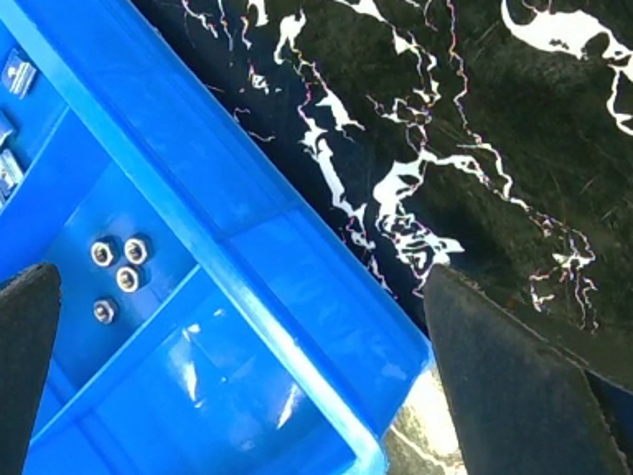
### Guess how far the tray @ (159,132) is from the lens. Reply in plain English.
Around 23.0 cm.

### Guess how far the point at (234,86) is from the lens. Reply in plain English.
Around 28.0 cm.

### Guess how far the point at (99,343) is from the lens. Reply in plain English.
Around 34.1 cm.

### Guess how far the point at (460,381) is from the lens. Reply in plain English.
Around 12.8 cm.

